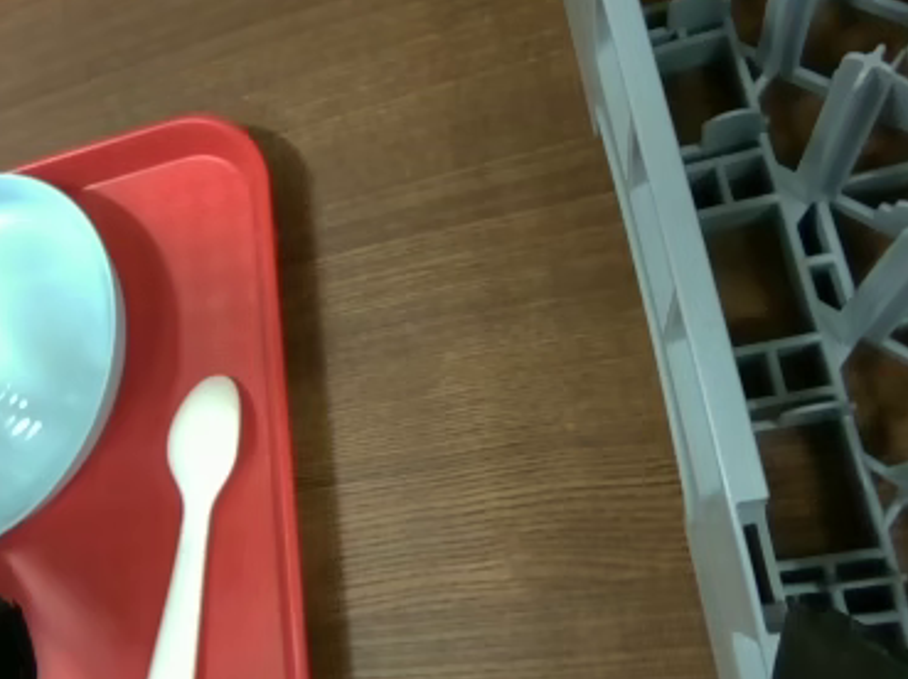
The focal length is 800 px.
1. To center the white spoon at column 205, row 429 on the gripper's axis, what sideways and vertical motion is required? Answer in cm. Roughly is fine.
left: 8 cm; down: 10 cm
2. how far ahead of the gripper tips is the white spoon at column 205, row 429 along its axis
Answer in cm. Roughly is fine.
22 cm
